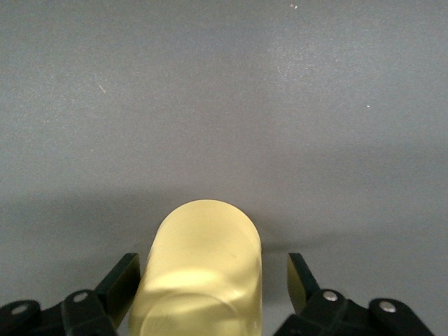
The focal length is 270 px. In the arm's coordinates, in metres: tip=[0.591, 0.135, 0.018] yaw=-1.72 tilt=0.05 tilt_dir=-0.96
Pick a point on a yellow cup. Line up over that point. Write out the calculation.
Yellow cup: at (207, 252)
Going straight down, the gripper lands at: (208, 267)
Offset right in the picture ≈ 0.001 m
Offset up in the picture ≈ 0.024 m
Picture right, in the arm's axes = (cos(yaw), sin(yaw)) = (cos(-1.72), sin(-1.72)) = (-0.149, -0.989)
Picture up, in the arm's axes = (-sin(yaw), cos(yaw)) = (0.989, -0.149)
Move = offset right · picture right + offset up · picture up = 0.001 · (-0.149, -0.989) + 0.024 · (0.989, -0.149) = (0.024, -0.005) m
Target = tip + move = (0.591, 0.135) + (0.024, -0.005) = (0.615, 0.130) m
Length of the move = √(0.024² + (-0.005)²) = 0.025 m
Already lined up (within 0.02 m)? 0.025 ≥ 0.02, so no
